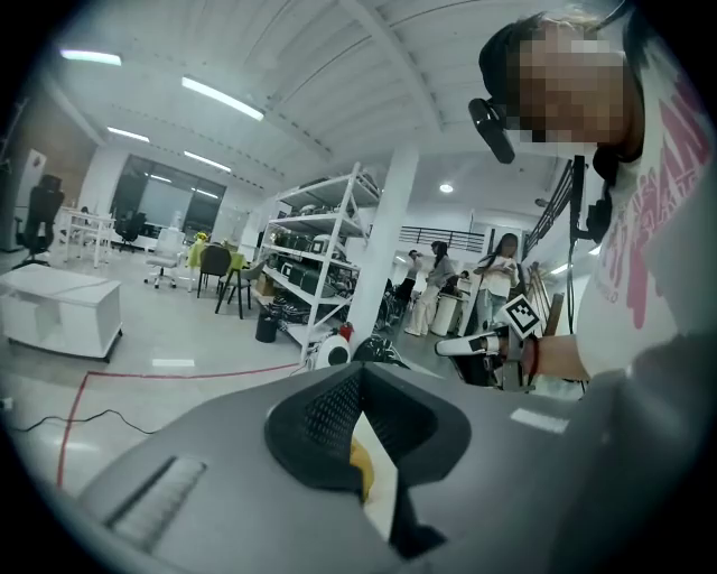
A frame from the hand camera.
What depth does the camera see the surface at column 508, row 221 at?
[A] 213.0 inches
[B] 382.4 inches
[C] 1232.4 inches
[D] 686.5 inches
[A] 213.0 inches
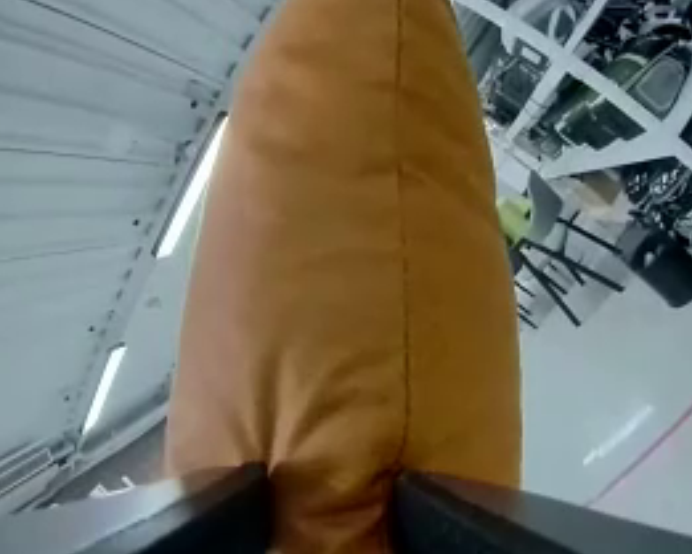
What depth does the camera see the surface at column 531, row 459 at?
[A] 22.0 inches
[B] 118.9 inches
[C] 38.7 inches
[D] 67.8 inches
[D] 67.8 inches
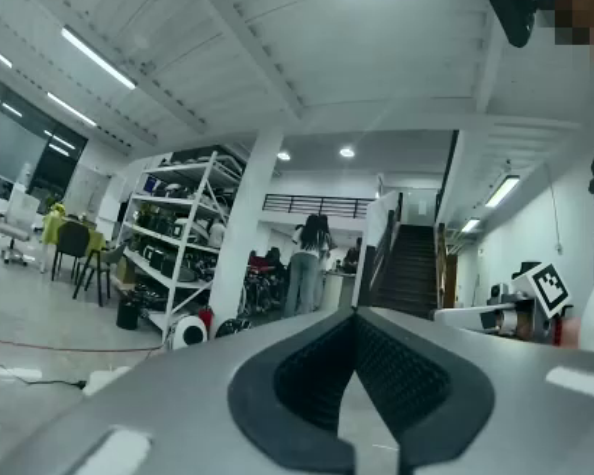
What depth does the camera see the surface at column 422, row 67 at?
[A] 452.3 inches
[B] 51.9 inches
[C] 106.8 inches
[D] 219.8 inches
[B] 51.9 inches
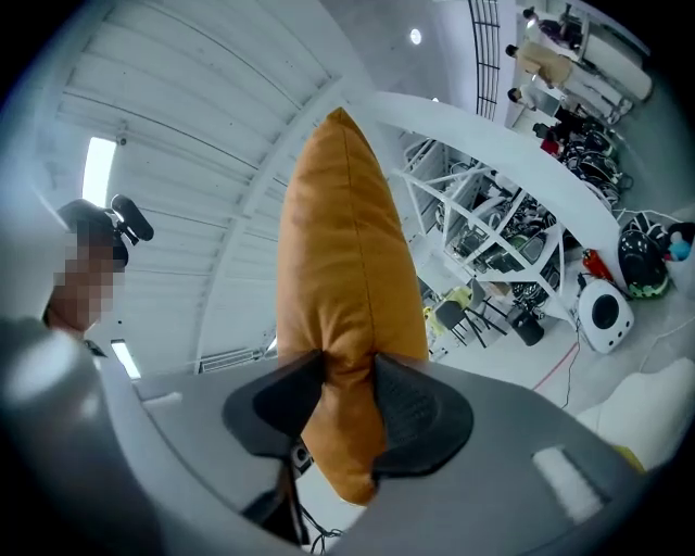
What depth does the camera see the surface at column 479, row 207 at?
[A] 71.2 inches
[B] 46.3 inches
[B] 46.3 inches
